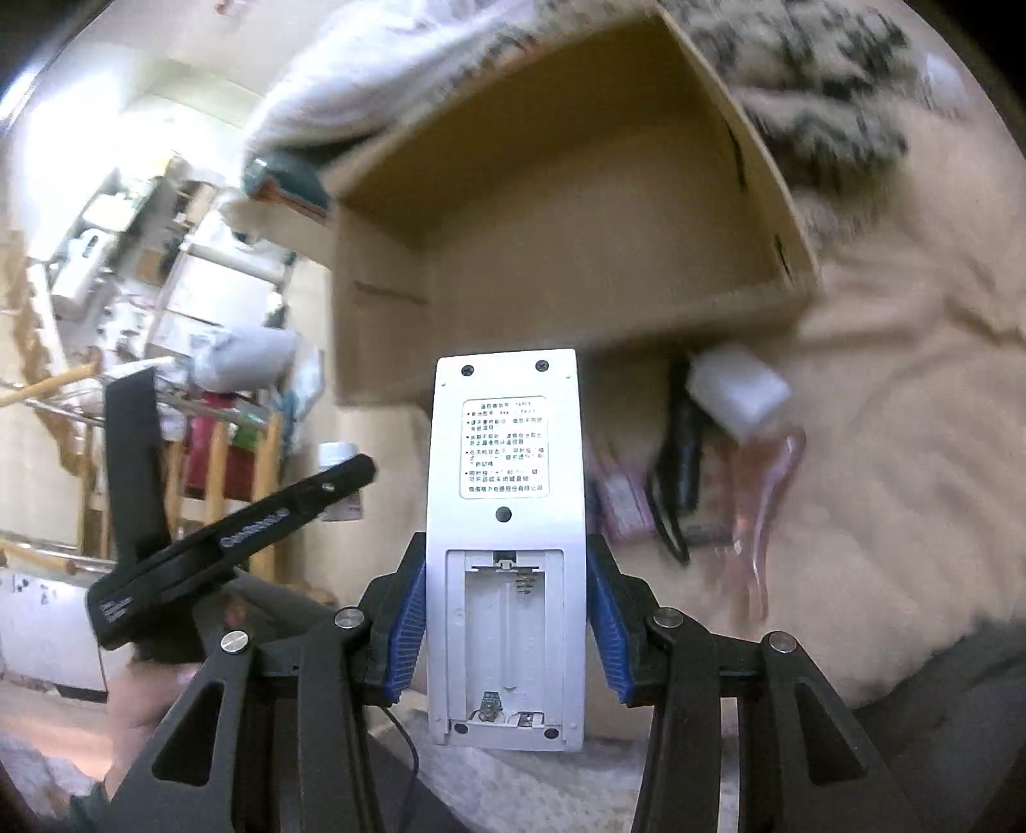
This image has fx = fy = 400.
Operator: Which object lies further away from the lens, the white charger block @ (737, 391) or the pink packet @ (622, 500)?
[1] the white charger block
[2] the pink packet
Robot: [2] the pink packet
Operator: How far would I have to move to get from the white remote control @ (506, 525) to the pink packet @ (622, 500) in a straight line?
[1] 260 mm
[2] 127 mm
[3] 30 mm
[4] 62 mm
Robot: [2] 127 mm
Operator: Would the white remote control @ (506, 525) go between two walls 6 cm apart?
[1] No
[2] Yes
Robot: [2] Yes
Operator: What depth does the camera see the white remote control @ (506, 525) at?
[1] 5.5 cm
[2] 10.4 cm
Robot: [2] 10.4 cm
